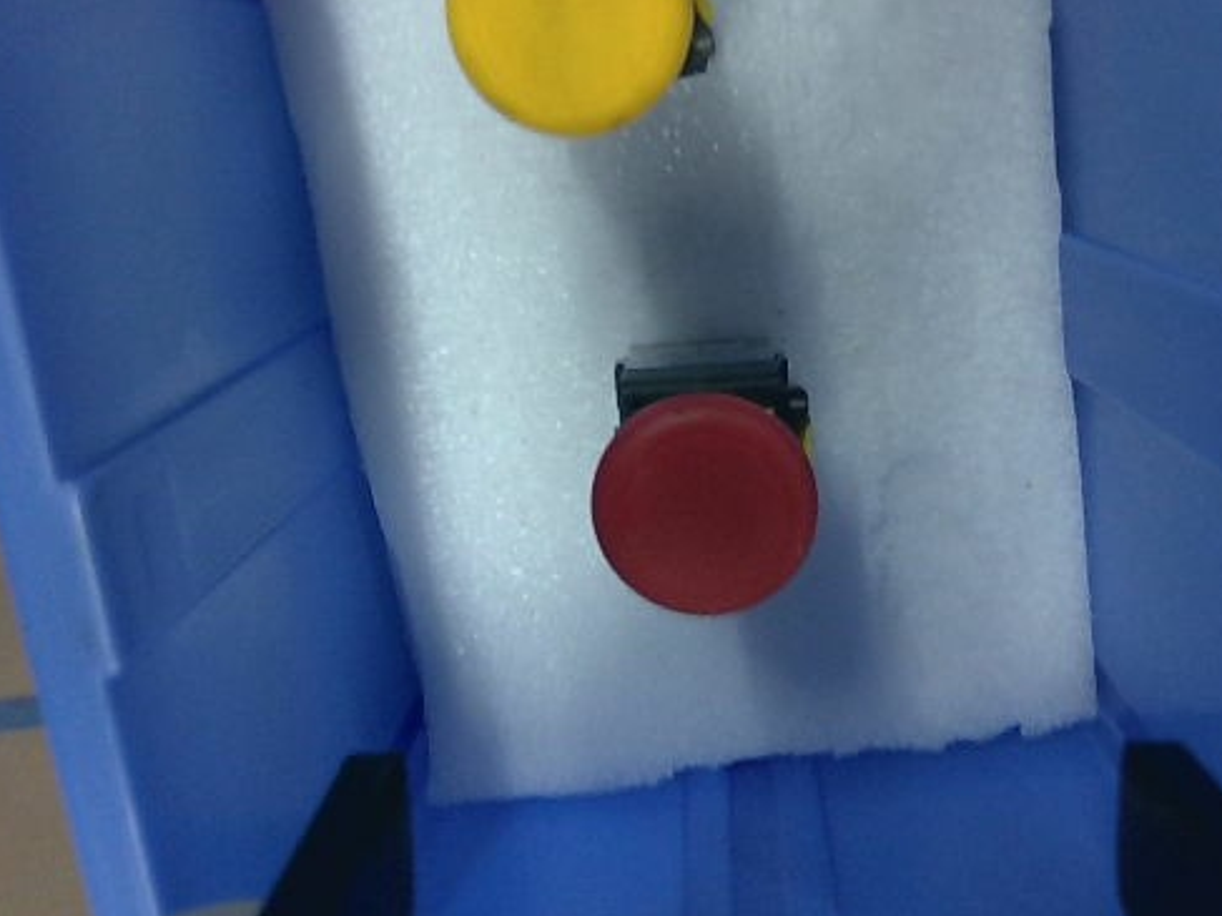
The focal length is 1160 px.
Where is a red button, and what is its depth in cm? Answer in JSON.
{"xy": [703, 498], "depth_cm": 19.3}
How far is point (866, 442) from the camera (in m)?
0.27
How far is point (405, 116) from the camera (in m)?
0.26
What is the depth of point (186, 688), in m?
0.20
